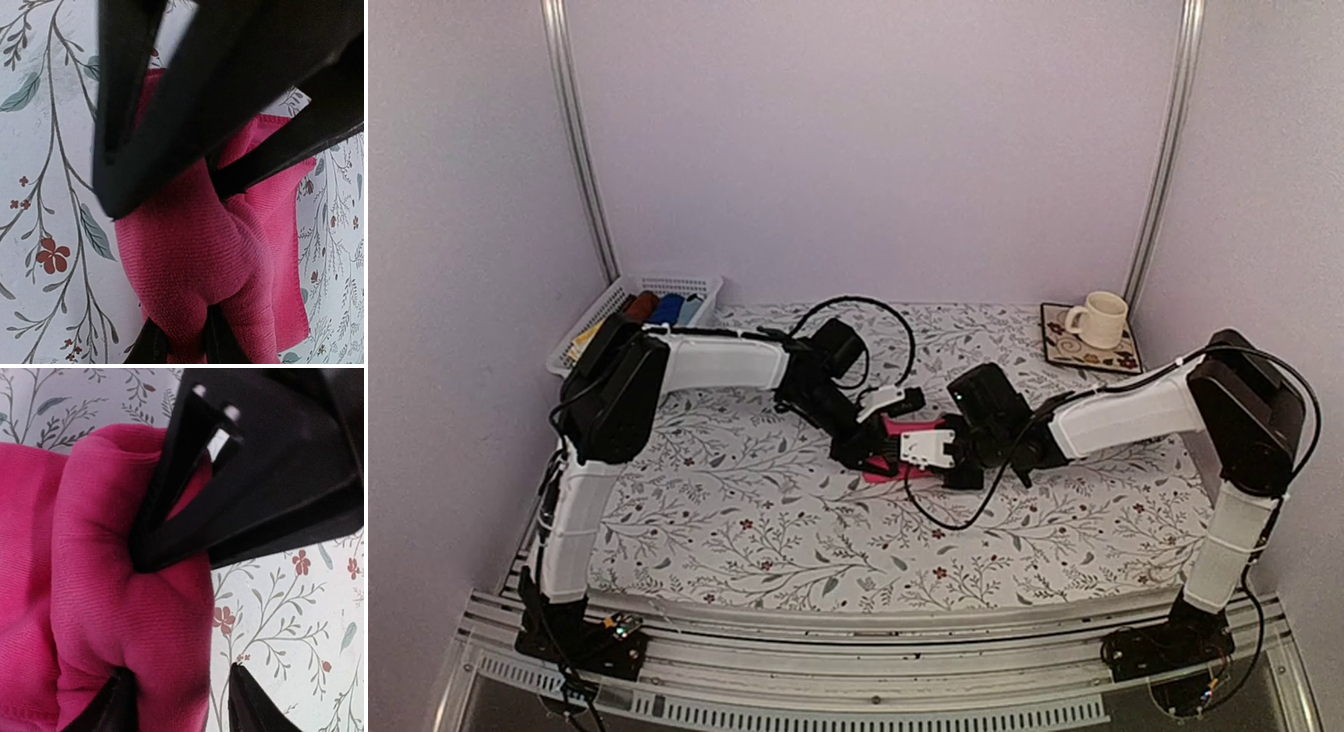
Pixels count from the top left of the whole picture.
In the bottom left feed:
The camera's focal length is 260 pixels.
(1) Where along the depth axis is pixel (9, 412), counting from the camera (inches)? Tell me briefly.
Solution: From the viewpoint of this photo, pixel (9, 412) is 5.4 in away.
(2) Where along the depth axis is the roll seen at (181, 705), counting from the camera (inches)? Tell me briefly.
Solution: From the viewpoint of this photo, the roll seen at (181, 705) is 3.0 in away.
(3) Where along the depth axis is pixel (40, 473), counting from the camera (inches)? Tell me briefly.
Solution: From the viewpoint of this photo, pixel (40, 473) is 4.4 in away.
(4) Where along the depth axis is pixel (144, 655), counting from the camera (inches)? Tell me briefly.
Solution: From the viewpoint of this photo, pixel (144, 655) is 2.9 in away.
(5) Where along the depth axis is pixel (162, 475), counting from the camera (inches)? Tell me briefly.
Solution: From the viewpoint of this photo, pixel (162, 475) is 3.4 in away.
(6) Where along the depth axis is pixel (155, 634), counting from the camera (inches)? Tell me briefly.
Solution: From the viewpoint of this photo, pixel (155, 634) is 2.9 in away.
